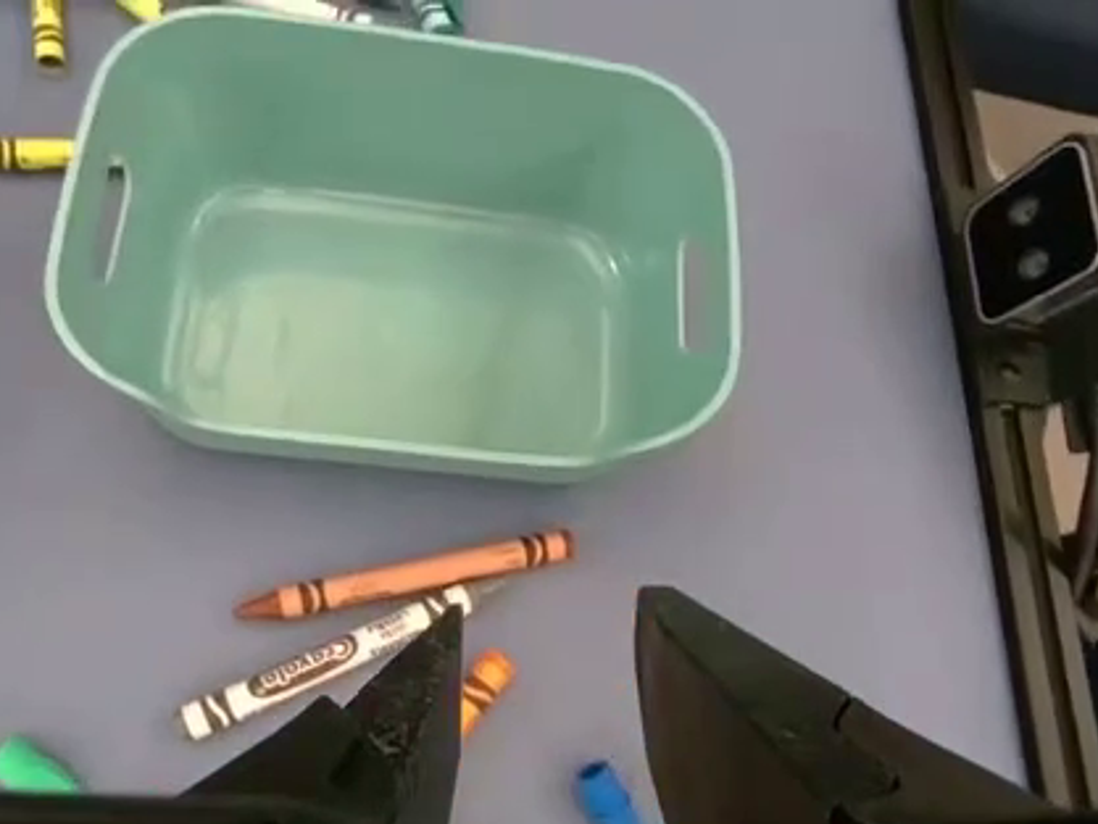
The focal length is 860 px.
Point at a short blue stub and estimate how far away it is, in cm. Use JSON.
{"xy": [604, 806], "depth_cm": 21.1}
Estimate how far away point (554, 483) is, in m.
0.246
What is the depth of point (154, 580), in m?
0.224
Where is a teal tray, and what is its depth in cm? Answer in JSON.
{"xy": [391, 264], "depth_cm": 25.7}
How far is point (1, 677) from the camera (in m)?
0.212
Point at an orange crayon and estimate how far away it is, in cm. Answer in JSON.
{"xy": [404, 572], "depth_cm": 22.7}
